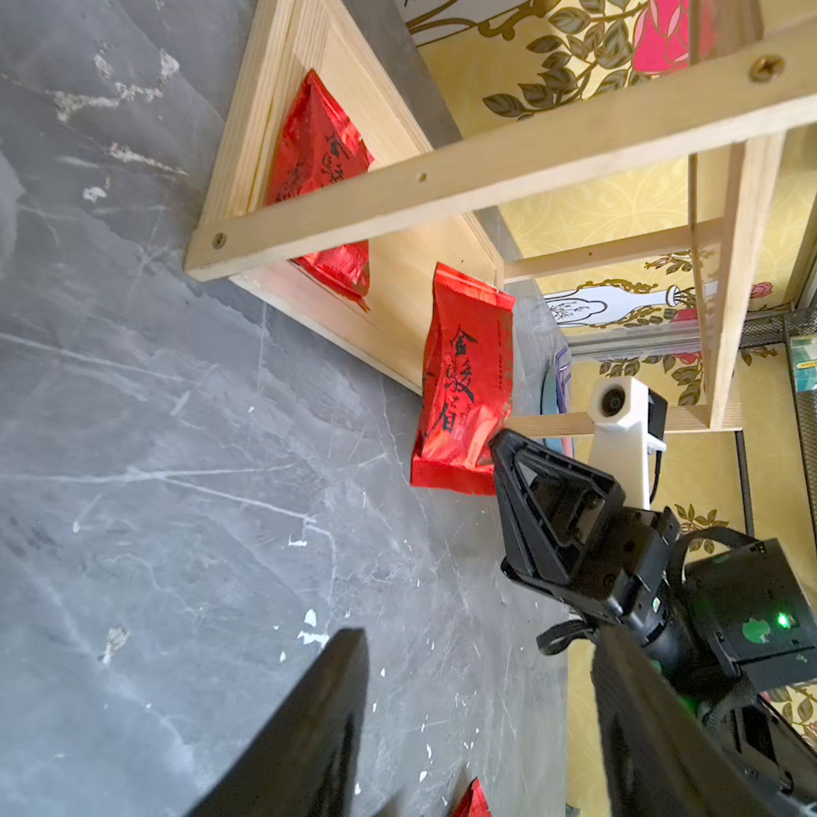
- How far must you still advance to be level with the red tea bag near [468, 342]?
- It's 16.1cm.
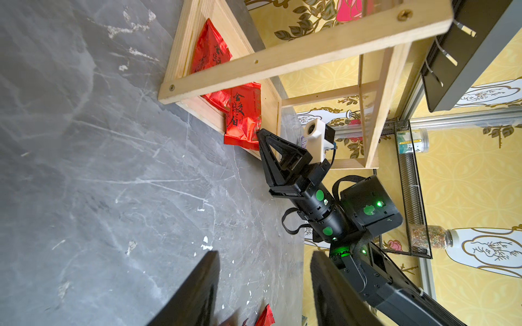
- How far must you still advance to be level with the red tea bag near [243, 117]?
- It's 19.4cm.
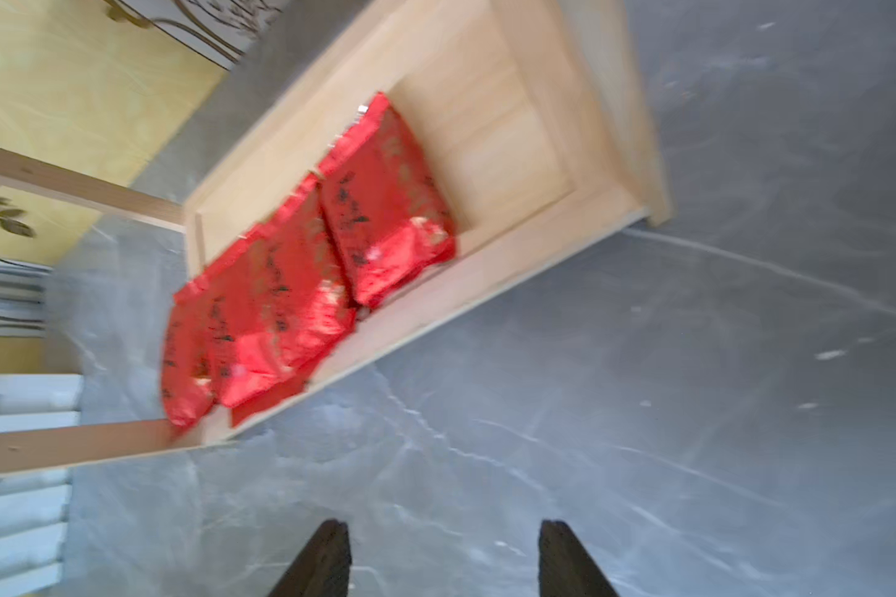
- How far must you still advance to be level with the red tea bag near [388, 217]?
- It's 12.3cm.
